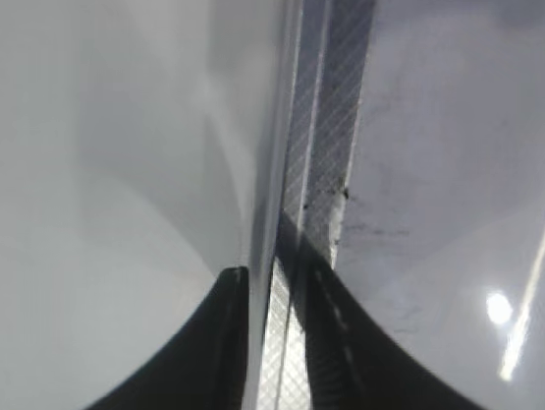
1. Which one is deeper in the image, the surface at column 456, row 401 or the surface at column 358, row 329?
surface at column 358, row 329
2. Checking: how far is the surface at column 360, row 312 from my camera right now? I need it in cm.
9.6
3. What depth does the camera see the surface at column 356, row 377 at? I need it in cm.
7.5
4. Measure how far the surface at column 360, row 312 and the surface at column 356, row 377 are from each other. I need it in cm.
2.3
